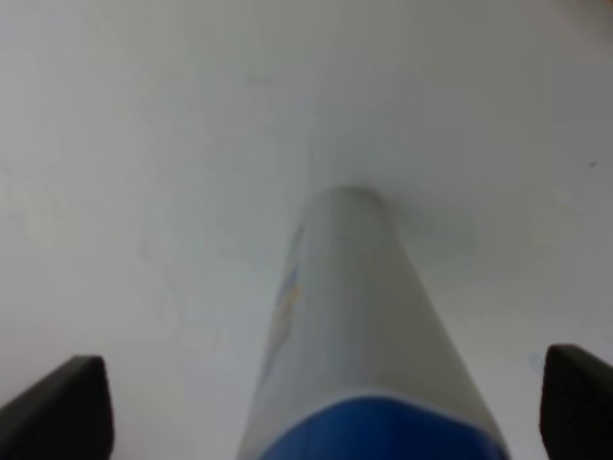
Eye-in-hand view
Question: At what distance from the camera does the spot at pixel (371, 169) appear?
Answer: 20.9 cm

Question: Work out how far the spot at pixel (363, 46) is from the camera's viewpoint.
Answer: 20.0 cm

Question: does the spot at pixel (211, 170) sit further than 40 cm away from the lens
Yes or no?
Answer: no

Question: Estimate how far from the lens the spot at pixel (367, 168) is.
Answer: 20.9 cm

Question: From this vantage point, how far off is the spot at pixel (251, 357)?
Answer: 22.4 cm

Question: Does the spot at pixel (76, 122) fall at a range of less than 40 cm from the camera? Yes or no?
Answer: yes

